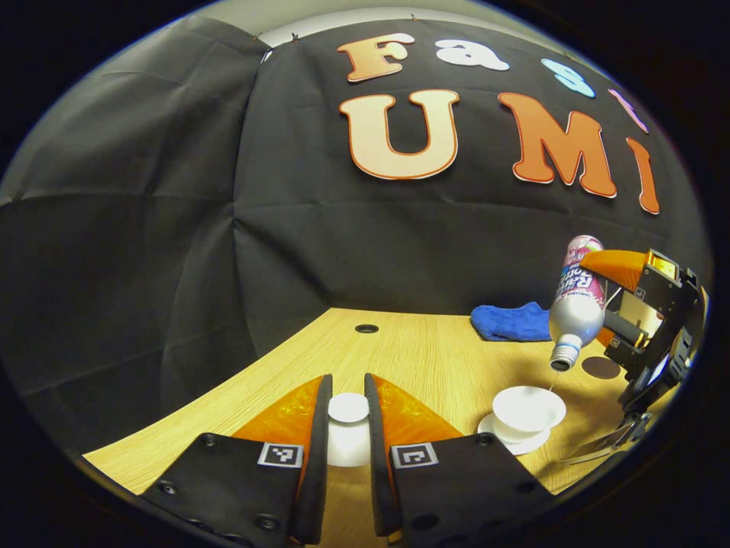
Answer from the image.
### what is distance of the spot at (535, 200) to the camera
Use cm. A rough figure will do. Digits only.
47

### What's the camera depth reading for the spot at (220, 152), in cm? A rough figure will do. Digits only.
49

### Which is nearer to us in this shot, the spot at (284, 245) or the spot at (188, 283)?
spot at (188, 283)

